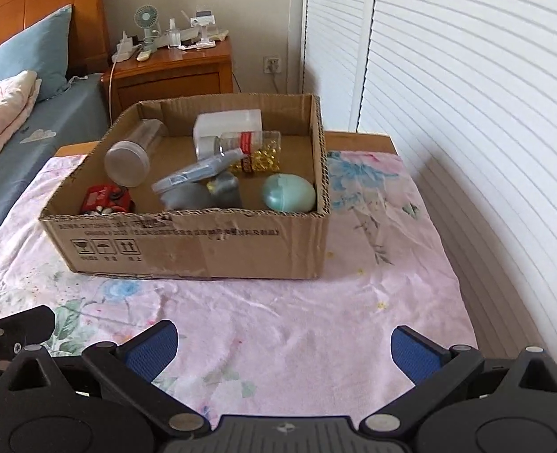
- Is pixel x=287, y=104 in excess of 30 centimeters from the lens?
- yes
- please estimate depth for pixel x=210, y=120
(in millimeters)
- 394 millimeters
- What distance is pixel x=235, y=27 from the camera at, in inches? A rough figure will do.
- 51 inches
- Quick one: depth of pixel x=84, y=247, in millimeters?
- 261 millimeters
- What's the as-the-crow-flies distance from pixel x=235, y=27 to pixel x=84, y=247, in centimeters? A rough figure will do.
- 137 centimeters
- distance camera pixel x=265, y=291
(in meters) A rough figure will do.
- 0.28 meters
